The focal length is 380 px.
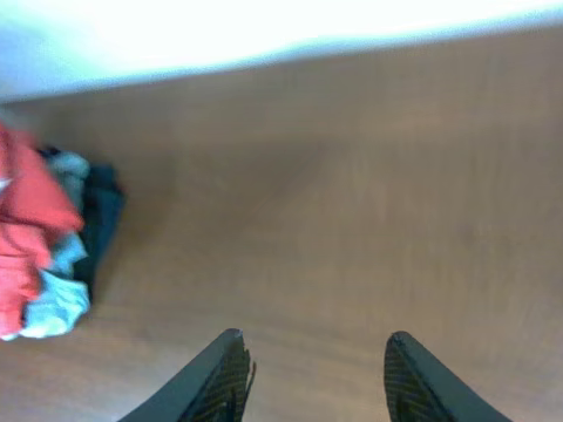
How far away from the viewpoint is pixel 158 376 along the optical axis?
1.578ft

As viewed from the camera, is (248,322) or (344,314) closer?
(344,314)

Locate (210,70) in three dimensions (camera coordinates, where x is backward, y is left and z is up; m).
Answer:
(-0.632, 0.114, 0.229)

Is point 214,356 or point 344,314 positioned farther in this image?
point 344,314

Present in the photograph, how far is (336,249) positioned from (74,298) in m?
0.374

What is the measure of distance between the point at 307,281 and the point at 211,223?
166 mm

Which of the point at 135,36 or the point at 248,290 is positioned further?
the point at 135,36

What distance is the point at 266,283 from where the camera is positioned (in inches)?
17.93

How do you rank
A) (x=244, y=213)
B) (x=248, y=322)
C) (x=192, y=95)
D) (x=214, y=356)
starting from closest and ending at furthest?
(x=214, y=356)
(x=248, y=322)
(x=244, y=213)
(x=192, y=95)

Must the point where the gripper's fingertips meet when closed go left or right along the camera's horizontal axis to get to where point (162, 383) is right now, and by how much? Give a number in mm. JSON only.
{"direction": "left", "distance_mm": 152}

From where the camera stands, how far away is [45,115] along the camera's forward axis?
81.5 cm

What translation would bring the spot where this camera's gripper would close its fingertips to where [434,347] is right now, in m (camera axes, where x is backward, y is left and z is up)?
(-0.256, -0.138, -0.096)

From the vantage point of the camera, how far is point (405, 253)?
1.285ft

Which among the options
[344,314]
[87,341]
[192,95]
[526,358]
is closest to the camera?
[526,358]

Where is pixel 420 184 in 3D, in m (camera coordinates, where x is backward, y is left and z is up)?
(-0.409, -0.154, 0.029)

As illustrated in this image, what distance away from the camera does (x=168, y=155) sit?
23.98 inches

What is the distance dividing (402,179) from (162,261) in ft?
1.115

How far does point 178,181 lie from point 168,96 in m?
0.172

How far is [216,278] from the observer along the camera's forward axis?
0.491 meters

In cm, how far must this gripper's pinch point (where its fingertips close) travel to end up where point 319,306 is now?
33.1

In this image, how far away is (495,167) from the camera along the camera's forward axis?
0.378 metres

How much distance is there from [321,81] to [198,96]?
0.215 meters

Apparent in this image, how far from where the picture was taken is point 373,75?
484 mm

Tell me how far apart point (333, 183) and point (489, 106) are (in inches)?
7.68

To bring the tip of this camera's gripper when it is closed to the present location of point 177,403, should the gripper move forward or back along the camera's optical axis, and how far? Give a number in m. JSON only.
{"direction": "back", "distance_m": 0.035}

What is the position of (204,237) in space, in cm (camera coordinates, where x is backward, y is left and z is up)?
(-52.1, 10.1, -3.5)

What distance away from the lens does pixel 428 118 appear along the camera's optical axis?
1.409 feet
